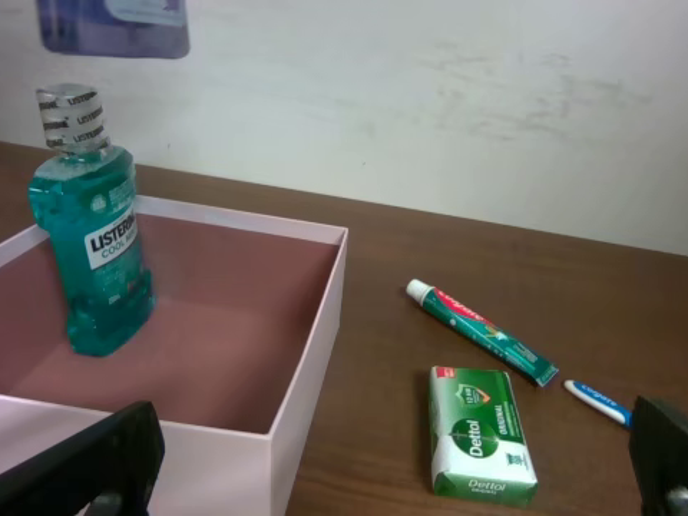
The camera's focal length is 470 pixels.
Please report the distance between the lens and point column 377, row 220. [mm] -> 584 mm
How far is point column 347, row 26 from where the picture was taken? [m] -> 0.533 m
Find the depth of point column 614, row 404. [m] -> 0.321 m
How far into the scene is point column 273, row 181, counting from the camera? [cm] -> 64.5 cm
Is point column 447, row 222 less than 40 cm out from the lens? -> no
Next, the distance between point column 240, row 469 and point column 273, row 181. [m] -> 0.496 m
